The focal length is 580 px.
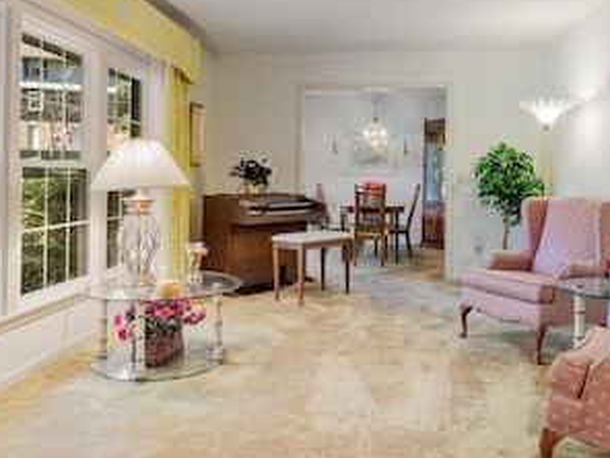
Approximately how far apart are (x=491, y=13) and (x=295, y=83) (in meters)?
2.30

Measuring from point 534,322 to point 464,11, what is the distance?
253cm

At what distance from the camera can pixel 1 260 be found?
3.06m

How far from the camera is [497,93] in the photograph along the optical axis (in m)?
5.99

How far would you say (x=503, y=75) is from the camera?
5.97 m

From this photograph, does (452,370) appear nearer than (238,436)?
No

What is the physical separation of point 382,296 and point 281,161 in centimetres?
189

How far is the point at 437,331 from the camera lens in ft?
13.8

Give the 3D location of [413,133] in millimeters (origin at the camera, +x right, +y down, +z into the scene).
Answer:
(1746, -1563, 9306)

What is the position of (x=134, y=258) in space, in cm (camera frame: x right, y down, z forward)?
(-96, 16, 328)

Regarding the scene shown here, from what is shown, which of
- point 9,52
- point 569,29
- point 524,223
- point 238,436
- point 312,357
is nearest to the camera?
point 238,436

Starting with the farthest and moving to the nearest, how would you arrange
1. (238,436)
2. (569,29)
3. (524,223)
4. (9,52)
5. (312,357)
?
(569,29)
(524,223)
(312,357)
(9,52)
(238,436)

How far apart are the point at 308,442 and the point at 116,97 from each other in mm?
3032

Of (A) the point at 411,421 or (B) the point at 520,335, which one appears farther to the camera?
(B) the point at 520,335

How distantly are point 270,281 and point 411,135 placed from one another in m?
4.69

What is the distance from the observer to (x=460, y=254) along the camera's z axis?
6195 millimetres

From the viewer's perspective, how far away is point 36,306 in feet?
10.9

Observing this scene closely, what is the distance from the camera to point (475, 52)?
5.99 metres

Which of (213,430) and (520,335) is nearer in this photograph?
(213,430)

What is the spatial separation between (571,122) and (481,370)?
2.76m

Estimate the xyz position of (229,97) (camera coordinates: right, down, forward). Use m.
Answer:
(-0.83, -1.46, 6.35)

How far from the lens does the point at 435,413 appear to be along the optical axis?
2764 millimetres

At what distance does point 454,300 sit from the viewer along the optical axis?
525 cm
